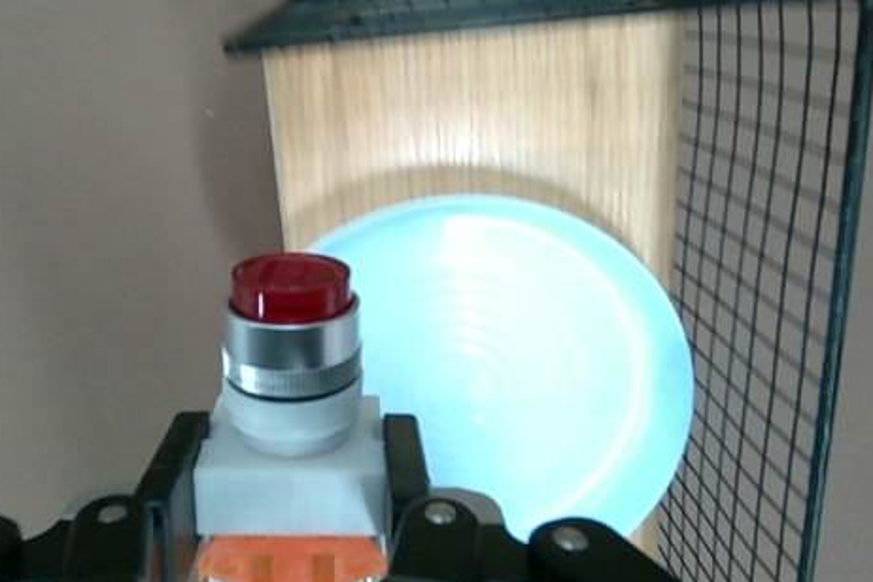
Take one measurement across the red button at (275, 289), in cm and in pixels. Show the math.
Physical size ≈ 2.2 cm
Opposite edges: (233, 289), (348, 289)
Apparent size = 348 − 233 = 115 px
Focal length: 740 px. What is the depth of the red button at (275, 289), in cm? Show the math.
Distance = focal length × physical size / apparent size = 740 × 2.2 / 115 = 14.2 cm
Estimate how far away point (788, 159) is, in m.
0.44
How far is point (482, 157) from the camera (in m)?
0.28
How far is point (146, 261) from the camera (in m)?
0.46
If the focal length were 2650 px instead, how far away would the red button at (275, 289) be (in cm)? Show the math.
Distance = focal length × physical size / apparent size = 2650 × 2.2 / 115 = 50.7 cm
